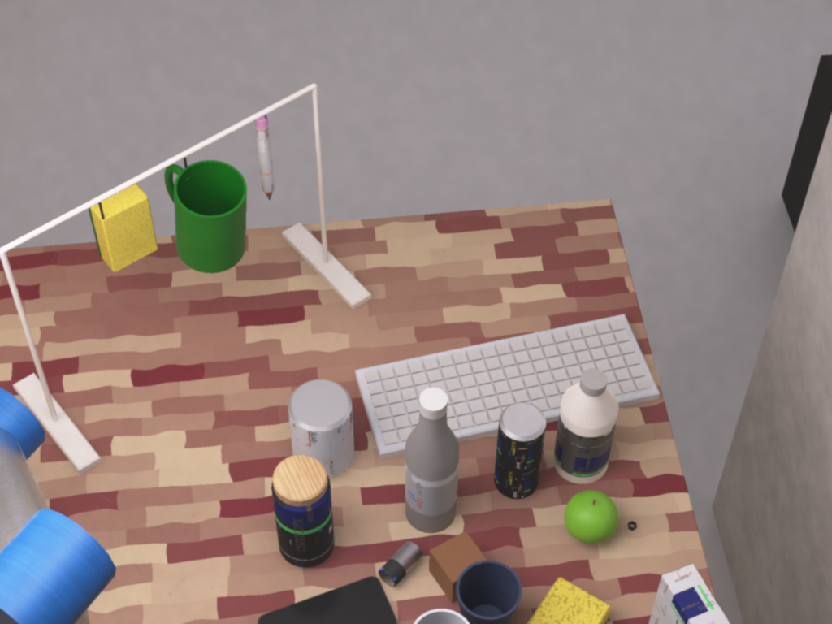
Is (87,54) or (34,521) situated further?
(87,54)

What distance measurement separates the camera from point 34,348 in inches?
69.05

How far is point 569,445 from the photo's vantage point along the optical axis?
178.0cm

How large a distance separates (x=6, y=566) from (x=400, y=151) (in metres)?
2.25

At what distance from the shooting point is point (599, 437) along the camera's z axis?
175.6cm

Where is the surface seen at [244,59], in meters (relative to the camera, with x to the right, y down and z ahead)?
(-0.402, -0.592, 3.594)

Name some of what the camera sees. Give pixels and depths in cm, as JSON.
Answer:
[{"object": "battery", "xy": [400, 564], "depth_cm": 173.6}, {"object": "sponge", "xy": [123, 227], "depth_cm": 172.0}]

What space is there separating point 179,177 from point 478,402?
0.46m

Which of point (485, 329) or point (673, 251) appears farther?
point (673, 251)

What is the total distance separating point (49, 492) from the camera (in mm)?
1821

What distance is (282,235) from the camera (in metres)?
2.07

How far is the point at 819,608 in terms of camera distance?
7.490 ft

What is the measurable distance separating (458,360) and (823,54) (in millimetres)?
2036

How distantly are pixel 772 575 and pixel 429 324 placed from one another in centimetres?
87.8

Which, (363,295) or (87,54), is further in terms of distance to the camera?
(87,54)

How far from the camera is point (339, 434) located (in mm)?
1767

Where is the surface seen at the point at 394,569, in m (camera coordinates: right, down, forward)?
(-0.024, 0.292, 1.731)

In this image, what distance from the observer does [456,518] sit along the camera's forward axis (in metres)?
1.80
